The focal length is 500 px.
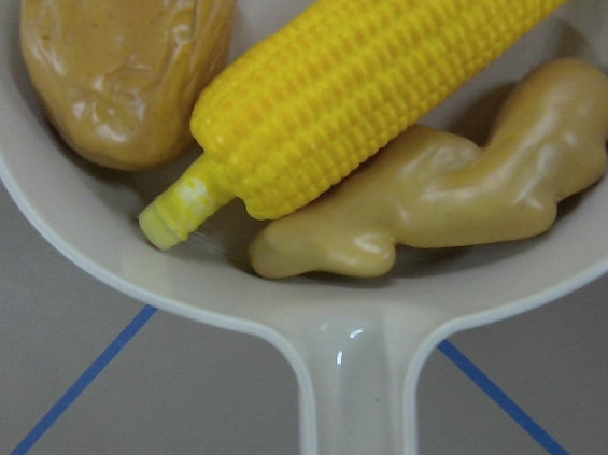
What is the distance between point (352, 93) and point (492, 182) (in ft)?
0.167

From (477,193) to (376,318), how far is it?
0.165 ft

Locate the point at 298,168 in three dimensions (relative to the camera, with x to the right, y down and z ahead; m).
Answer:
(-0.002, -0.018, 0.151)

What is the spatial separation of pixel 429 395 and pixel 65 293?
1.029ft

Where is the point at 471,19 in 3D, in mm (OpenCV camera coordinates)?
(49, -60, 145)

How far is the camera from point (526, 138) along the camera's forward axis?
155 millimetres

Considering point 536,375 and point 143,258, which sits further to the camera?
point 536,375

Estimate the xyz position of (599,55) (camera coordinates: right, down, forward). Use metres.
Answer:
(0.105, -0.061, 0.177)

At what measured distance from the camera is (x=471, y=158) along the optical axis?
0.523 feet

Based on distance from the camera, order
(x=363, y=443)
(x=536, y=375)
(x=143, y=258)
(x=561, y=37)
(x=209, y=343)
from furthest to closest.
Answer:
1. (x=209, y=343)
2. (x=536, y=375)
3. (x=561, y=37)
4. (x=143, y=258)
5. (x=363, y=443)

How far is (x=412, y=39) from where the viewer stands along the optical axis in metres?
0.144

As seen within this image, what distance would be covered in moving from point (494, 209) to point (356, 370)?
66mm

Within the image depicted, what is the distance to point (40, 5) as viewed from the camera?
16.3cm

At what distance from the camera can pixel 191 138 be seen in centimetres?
17.3

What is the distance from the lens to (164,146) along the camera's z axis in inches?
6.56

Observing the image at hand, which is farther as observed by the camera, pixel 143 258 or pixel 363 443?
pixel 143 258

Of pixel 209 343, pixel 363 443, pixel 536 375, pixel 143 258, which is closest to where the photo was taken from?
pixel 363 443

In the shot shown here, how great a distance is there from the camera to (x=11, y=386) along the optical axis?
1.428ft

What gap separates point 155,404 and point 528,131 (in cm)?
37.0

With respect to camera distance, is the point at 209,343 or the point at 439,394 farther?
the point at 209,343

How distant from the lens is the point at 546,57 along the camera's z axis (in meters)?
0.184

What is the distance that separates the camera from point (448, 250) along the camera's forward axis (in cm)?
17.4

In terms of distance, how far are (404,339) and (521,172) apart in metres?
0.064
